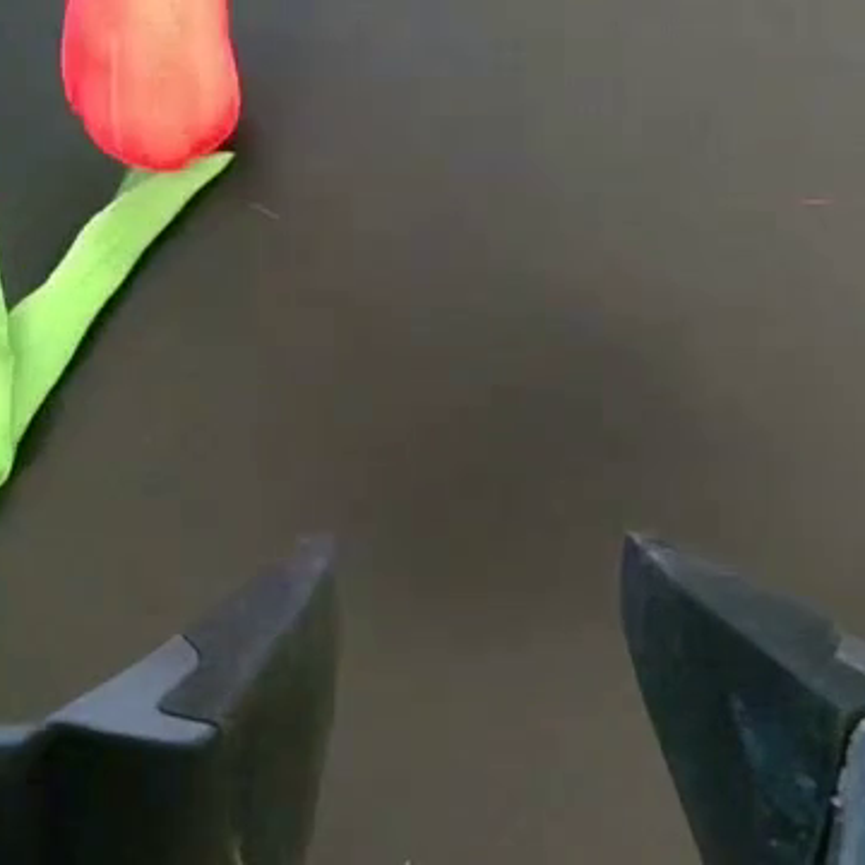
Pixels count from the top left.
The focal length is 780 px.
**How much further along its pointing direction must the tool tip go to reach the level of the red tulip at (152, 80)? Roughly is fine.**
3 inches

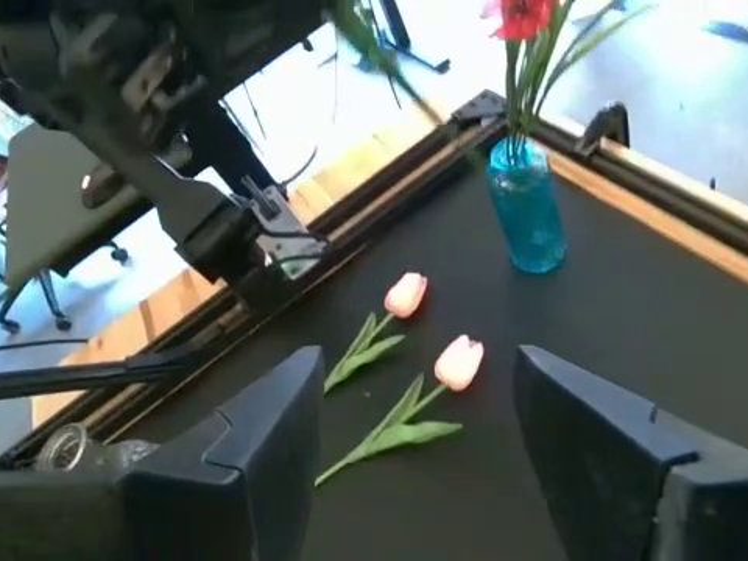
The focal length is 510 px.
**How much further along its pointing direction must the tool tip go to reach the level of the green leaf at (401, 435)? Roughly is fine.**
10 inches

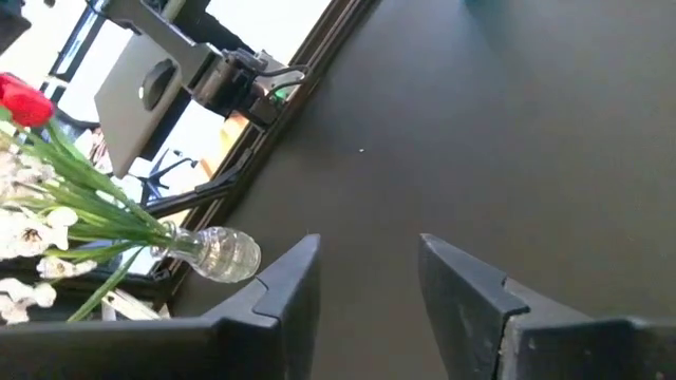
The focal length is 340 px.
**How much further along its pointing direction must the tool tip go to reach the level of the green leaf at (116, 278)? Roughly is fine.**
7 inches

